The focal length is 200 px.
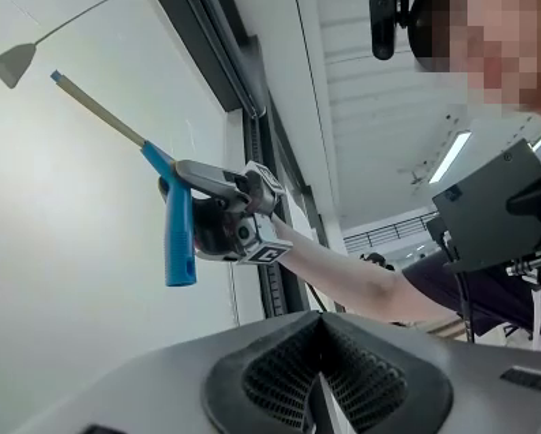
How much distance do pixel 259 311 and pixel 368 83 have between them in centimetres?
192.6

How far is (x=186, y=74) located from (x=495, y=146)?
428.6 centimetres

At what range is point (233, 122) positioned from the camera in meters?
0.56

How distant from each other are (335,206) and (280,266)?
308.4cm

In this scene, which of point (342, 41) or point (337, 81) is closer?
point (342, 41)

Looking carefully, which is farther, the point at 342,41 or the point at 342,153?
the point at 342,153

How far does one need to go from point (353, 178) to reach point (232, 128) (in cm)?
257.9

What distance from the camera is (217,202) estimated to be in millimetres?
298

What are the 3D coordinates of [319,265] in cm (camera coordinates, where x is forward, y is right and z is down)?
(31.4, 7.6, 7.7)

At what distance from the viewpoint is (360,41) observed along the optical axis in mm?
1128

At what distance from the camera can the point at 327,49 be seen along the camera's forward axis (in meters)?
1.21

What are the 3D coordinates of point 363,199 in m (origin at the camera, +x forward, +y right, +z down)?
(3.390, 1.633, -0.307)

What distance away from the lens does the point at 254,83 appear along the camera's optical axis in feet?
1.69

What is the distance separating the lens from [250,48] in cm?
87.4

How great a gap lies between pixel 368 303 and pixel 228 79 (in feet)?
1.93

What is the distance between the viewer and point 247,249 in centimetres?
27.9

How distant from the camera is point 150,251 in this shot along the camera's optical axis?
26.4 centimetres

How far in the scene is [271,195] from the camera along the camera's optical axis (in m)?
0.30

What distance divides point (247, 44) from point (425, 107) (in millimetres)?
1959

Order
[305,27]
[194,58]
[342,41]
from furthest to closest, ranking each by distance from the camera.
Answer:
[342,41] → [305,27] → [194,58]

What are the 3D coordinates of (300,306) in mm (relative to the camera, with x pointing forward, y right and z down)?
(377, 53, 173)

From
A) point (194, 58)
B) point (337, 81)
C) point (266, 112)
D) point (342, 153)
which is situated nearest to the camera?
point (194, 58)

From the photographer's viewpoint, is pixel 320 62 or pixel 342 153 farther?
pixel 342 153
